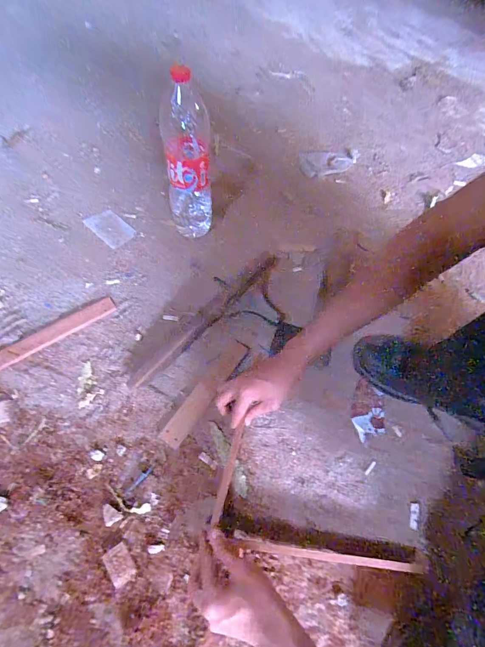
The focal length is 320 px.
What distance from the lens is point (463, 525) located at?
452mm

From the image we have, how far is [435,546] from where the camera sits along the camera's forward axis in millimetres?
445

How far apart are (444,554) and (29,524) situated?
0.58 m

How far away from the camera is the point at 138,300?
0.67m

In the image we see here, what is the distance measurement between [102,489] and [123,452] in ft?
0.19

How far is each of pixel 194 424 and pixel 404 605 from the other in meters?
0.37

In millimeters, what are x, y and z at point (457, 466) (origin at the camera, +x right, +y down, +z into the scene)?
(328, 218, 493)

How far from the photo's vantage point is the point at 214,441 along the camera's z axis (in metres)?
0.53

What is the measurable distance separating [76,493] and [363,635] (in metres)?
0.44

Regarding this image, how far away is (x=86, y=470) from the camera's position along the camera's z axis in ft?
1.66

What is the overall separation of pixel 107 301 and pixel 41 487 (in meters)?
0.34

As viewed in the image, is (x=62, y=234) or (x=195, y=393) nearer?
(x=195, y=393)

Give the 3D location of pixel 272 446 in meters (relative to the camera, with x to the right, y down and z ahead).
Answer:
(0.049, 0.201, 0.525)

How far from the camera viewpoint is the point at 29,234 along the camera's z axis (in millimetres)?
772

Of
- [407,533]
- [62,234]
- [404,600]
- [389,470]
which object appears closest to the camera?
[404,600]

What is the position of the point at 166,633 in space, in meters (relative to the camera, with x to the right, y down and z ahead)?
(-0.097, 0.396, 0.413)

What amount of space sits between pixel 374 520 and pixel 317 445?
0.414 feet

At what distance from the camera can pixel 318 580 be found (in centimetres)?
44.6

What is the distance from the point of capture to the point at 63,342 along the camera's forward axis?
2.024ft

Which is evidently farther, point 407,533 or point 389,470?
point 389,470

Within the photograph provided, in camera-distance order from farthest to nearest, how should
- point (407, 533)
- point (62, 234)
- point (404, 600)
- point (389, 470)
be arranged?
point (62, 234)
point (389, 470)
point (407, 533)
point (404, 600)

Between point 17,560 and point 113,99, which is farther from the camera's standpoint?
point 113,99

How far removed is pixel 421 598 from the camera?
412 mm
